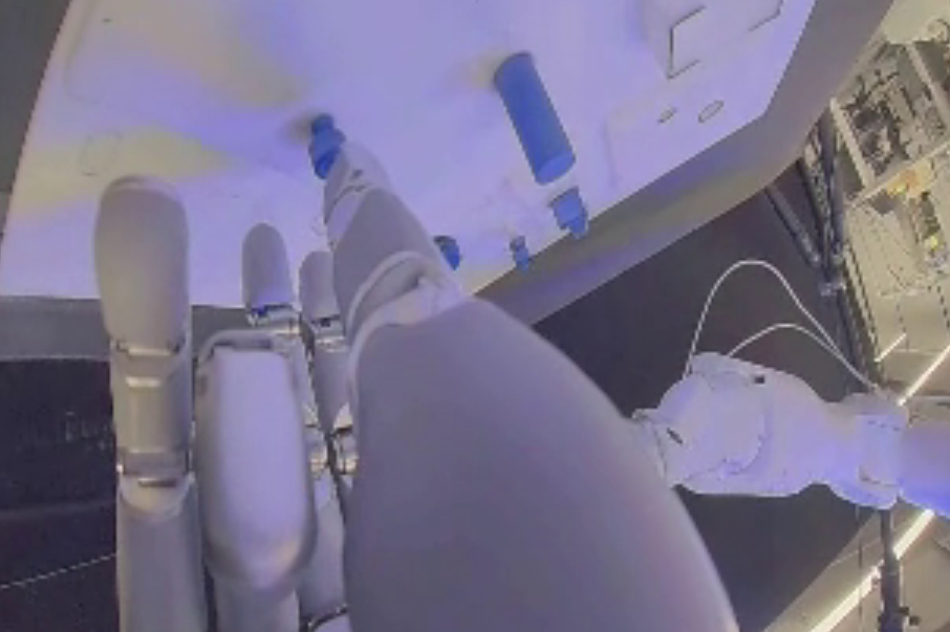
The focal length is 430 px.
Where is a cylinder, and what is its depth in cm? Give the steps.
Position in the image: (539, 130)
Endpoints: (508, 57), (559, 176)
Size in the image = sqrt((559 - 508)^2 + (176 - 57)^2) = 129 px
True size ≈ 4.2 cm
Depth = focal length * true size / size in the image = 430 * 4.2 / 129 = 14.0 cm
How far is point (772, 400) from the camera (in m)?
0.345
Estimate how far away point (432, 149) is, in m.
0.195
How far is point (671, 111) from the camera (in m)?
0.234
